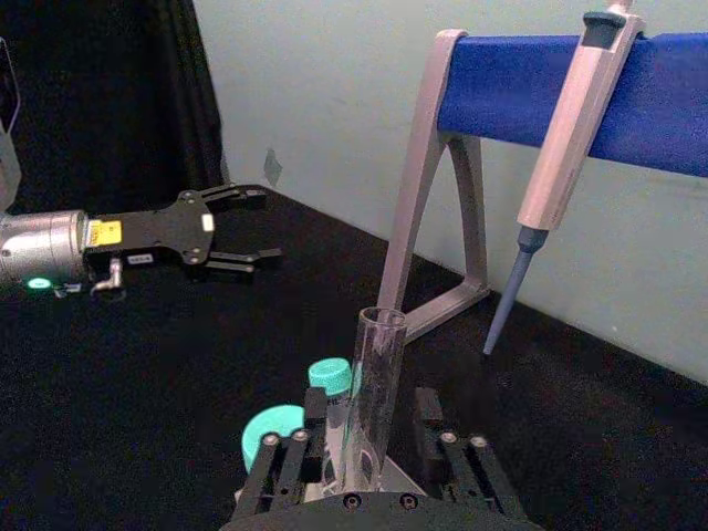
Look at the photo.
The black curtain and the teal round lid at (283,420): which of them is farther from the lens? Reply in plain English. It would be the black curtain.
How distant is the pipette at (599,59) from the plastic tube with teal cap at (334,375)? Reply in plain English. Straight line: 213 mm.
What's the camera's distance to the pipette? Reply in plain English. 225 mm or so.
